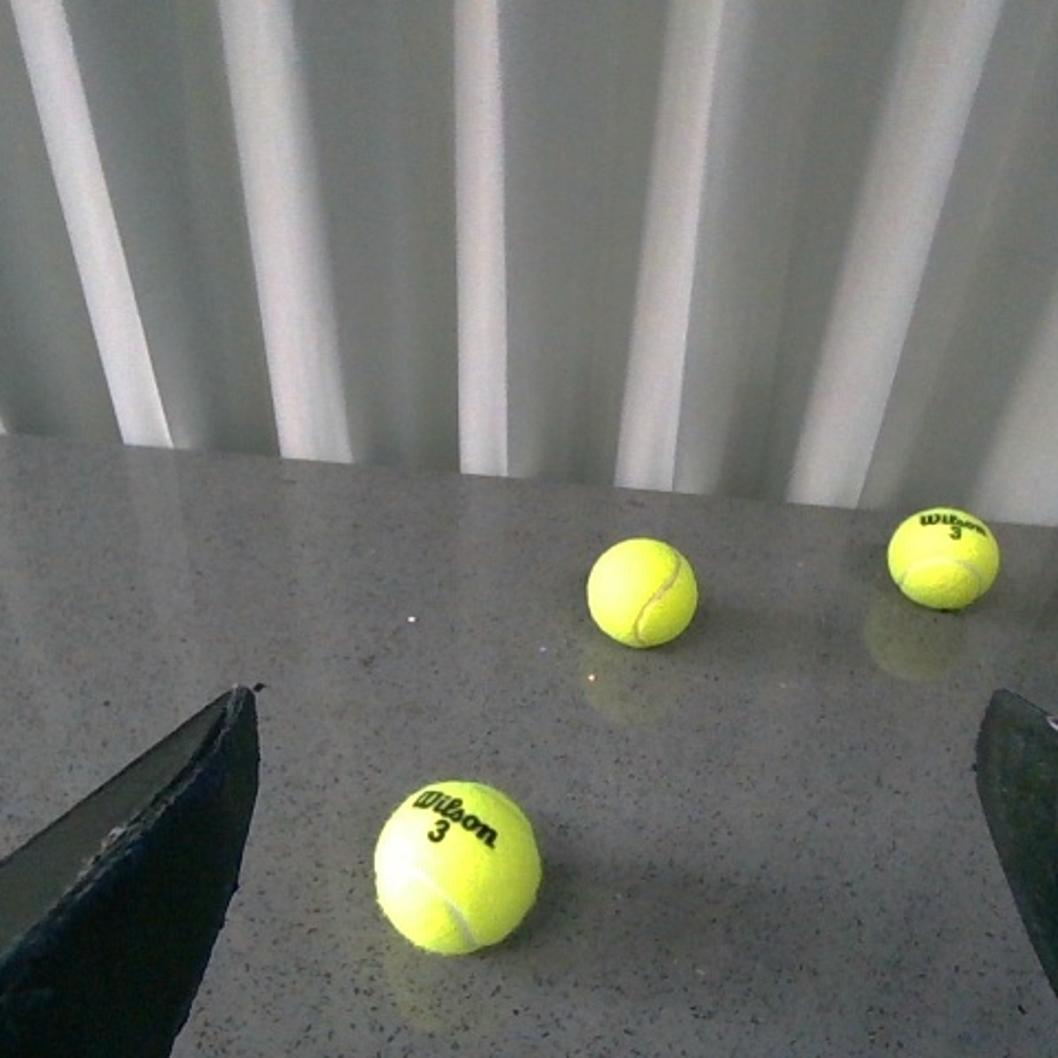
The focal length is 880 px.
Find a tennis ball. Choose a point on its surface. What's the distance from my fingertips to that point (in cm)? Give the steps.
Where the fingertips would meet: at (607, 727), depth ≈ 10.2 cm
Tennis ball: at (455, 854), depth ≈ 34.1 cm
Forward = object depth - fingertip depth = 34.1 - 10.2 = 23.9 cm
Right of the fingertips ≈ -3.8 cm
Down from the fingertips ≈ 10.0 cm
Distance = √(forward² + right² + down²) = √(23.9² + (-3.8)² + 10.0²) = 26.2 cm
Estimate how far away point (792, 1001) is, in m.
0.354
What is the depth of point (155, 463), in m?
0.735
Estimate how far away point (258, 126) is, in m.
0.610
